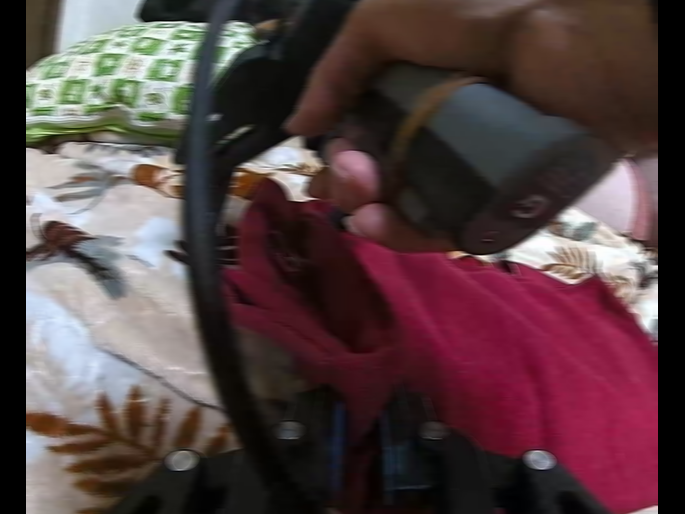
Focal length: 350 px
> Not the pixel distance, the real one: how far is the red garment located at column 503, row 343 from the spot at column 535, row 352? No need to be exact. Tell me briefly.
~23 millimeters
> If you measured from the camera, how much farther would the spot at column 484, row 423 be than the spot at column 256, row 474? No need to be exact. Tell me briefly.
Close to 88 millimeters.
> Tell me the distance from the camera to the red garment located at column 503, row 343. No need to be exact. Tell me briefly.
Somewhere near 198 millimeters.
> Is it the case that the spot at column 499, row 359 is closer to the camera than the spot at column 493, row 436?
No.
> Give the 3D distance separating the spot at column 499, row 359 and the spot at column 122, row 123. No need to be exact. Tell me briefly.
Approximately 502 millimeters.
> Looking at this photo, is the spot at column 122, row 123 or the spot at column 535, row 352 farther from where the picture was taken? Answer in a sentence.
The spot at column 122, row 123 is the more distant one.
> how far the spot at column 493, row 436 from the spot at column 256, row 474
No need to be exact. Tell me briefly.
Roughly 134 millimeters.
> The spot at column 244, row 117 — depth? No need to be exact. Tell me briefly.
153 millimeters.
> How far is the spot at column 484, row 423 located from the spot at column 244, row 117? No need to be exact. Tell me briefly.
Somewhere around 192 millimeters.
